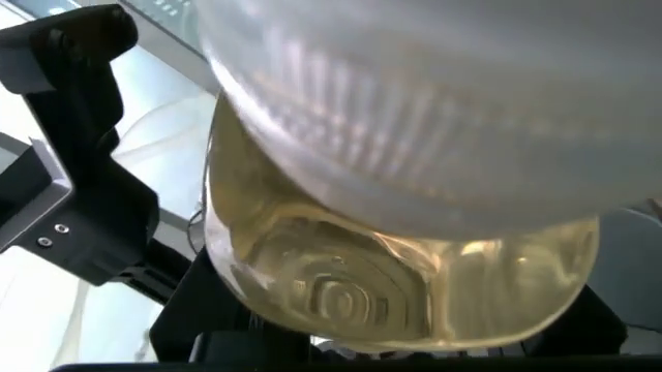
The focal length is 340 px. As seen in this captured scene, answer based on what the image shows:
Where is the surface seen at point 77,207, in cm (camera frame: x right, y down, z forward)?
(-11.4, 1.0, 15.0)

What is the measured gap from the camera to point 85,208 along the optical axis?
0.498 ft

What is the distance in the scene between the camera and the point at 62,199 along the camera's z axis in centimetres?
14.6

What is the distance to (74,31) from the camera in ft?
0.400

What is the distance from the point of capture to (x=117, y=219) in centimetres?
16.2

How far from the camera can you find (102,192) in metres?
0.156

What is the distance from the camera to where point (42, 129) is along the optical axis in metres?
0.129

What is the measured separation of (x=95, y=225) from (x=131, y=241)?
0.018 meters

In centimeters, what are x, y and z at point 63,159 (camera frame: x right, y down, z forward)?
(-11.1, -1.0, 13.8)

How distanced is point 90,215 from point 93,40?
0.252 ft

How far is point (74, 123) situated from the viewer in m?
0.136

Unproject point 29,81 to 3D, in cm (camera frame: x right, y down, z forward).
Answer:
(-10.5, -3.6, 11.6)

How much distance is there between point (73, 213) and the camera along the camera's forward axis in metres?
0.151

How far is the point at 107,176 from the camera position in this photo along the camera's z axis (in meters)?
0.158

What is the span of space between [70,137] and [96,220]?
4.1 centimetres
